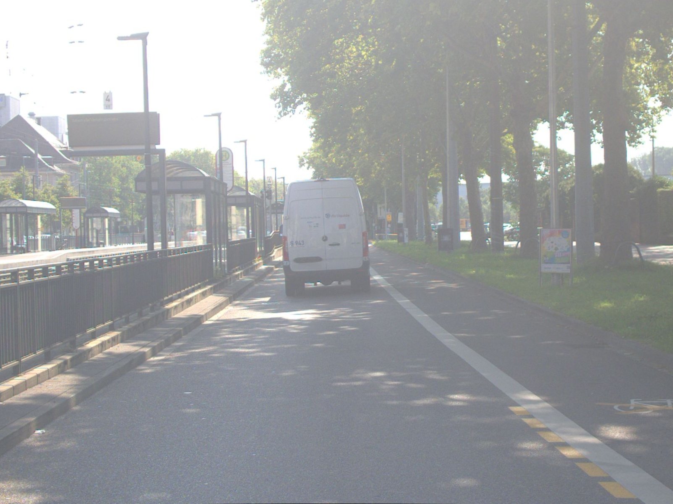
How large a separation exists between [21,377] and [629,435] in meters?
5.51

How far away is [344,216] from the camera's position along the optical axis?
1253 inches

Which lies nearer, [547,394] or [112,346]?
[547,394]

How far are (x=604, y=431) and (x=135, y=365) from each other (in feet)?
20.5

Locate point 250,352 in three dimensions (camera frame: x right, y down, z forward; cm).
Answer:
(-108, 124, 1794)

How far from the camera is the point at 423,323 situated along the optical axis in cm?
2255

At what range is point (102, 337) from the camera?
57.2 feet

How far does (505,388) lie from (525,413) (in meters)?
1.84

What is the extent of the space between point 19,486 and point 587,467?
3.54 metres

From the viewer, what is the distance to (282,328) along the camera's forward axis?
74.3 feet

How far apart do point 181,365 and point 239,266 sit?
23952 mm

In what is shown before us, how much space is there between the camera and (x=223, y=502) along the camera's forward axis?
26.5 ft

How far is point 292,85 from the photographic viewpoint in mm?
50241

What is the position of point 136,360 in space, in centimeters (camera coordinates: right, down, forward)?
(-222, 120, 1598)

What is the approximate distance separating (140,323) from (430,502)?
12.4 m

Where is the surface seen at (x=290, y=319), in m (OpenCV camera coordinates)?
(-0.80, 1.16, 24.84)

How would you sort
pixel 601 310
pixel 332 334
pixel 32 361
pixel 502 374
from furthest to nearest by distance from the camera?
pixel 601 310, pixel 332 334, pixel 502 374, pixel 32 361

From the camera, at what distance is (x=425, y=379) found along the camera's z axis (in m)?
14.5

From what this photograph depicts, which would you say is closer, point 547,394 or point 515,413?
point 515,413

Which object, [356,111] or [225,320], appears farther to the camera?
[356,111]

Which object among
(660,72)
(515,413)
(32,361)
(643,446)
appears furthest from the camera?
(660,72)

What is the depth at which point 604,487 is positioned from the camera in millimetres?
8508

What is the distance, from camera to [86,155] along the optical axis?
2628 centimetres
